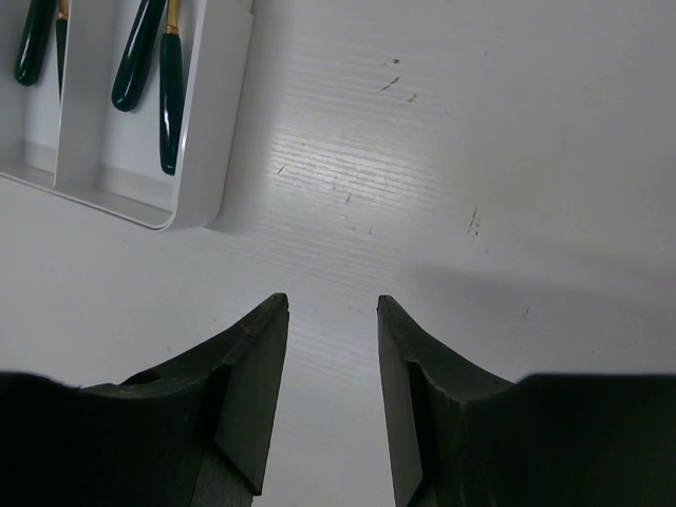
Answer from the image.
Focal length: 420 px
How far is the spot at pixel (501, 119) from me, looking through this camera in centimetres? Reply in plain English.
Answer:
As far as I can tell, the spot at pixel (501, 119) is 21 cm from the camera.
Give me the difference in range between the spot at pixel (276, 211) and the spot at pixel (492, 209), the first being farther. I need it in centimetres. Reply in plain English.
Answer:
The range offset of the spot at pixel (276, 211) beyond the spot at pixel (492, 209) is 4 cm.
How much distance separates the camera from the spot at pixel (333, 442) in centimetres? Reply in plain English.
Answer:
As far as I can tell, the spot at pixel (333, 442) is 27 cm from the camera.
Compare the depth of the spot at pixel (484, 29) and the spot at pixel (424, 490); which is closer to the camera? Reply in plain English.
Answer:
In this photo, of the spot at pixel (484, 29) and the spot at pixel (424, 490), the one closer to the camera is the spot at pixel (424, 490).
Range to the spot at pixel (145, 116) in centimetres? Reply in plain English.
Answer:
The distance from the camera to the spot at pixel (145, 116) is 28 cm.
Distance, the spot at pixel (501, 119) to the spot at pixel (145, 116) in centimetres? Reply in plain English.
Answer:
Taking depth into account, the spot at pixel (501, 119) and the spot at pixel (145, 116) are 23 cm apart.
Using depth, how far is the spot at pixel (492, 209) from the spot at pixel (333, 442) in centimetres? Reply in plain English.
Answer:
The actual distance between the spot at pixel (492, 209) and the spot at pixel (333, 442) is close to 18 cm.
